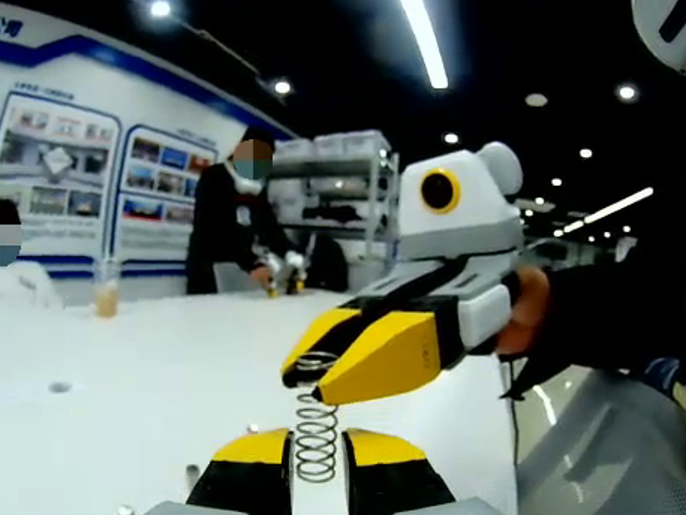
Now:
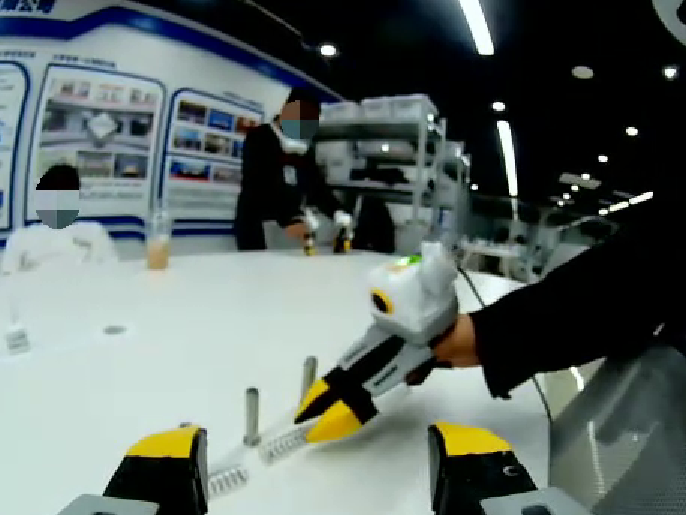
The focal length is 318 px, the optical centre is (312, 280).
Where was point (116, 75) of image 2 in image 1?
[73, 108]
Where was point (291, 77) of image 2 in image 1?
[246, 114]
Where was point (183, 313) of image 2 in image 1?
[131, 368]
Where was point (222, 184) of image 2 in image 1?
[174, 224]
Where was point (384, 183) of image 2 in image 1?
[336, 221]
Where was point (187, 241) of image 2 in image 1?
[137, 283]
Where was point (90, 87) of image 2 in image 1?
[48, 119]
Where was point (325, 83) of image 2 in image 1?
[280, 120]
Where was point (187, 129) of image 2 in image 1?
[141, 167]
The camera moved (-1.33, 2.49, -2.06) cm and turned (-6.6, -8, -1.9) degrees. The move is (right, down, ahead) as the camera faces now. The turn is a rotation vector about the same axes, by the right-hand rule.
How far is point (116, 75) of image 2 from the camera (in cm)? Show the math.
Match in image 1: (73, 108)
Lens distortion: too large to triangulate
Depth by eye ≈ 151.6 cm
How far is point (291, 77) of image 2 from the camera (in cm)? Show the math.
Match in image 1: (246, 114)
Lens distortion: too large to triangulate
Depth by eye ≈ 274.0 cm
